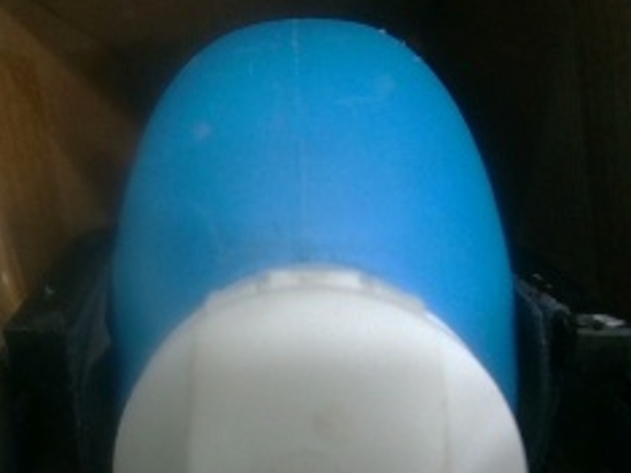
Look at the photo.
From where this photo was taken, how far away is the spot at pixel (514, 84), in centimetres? ~13 cm.
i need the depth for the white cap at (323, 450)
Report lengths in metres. ~0.06 m.
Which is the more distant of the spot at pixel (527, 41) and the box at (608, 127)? The spot at pixel (527, 41).
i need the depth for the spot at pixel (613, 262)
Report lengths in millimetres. ~79 mm.
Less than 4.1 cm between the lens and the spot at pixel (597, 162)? No.
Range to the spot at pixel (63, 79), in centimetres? ~11 cm.
